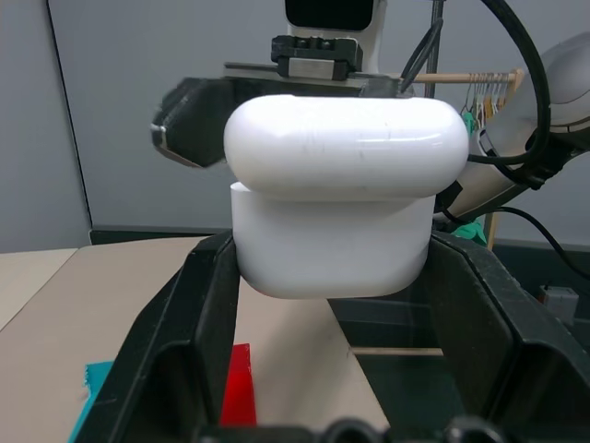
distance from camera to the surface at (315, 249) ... 3 inches.
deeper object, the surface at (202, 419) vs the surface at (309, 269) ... The surface at (309, 269).
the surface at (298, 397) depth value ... 12 inches.
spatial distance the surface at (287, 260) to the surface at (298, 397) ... 10 inches.
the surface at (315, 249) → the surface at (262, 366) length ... 11 inches.
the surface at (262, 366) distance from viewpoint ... 14 inches.
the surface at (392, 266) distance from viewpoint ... 4 inches.
